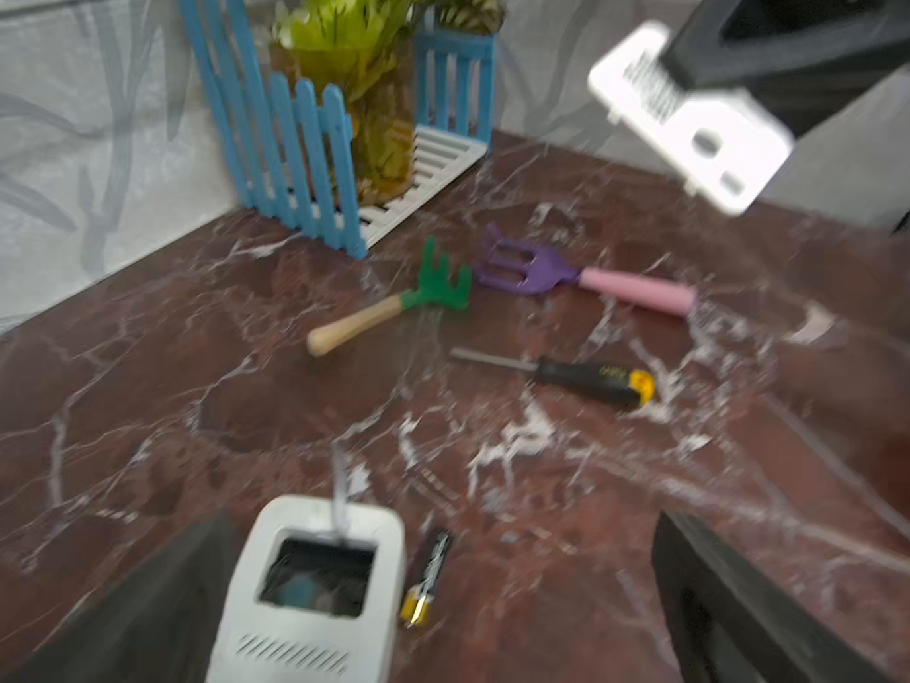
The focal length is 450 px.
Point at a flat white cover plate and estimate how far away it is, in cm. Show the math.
Location: (695, 122)
Edge pixels: (614, 47), (766, 185)
Size in the image = √((766 − 614)² + (185 − 47)²) = 205 px
Physical size ≈ 6.0 cm
Distance from the camera = focal length × physical size / size in the image = 450 × 6.0 / 205 = 13.2 cm
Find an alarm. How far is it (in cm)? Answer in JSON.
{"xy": [309, 582], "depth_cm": 23.6}
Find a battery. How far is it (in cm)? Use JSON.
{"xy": [427, 576], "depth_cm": 25.4}
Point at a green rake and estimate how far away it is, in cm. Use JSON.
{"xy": [444, 285], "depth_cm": 44.6}
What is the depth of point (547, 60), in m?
0.720
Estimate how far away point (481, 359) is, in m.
0.387
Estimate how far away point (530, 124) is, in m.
0.790
